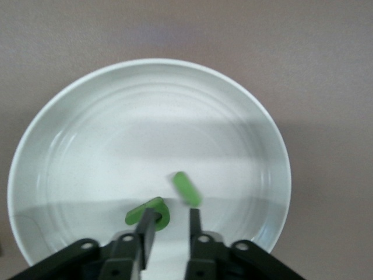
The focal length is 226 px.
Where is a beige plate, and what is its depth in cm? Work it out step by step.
Position in the image: (70, 116)
Opposite edges: (10, 169), (290, 169)
Size in pixels = 290 − 10 = 280 px
Real size ≈ 19.6 cm
Depth = focal length × real size / size in pixels = 226 × 19.6 / 280 = 15.8 cm
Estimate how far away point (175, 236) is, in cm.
19.1
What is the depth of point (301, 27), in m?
0.178
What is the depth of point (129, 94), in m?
0.162
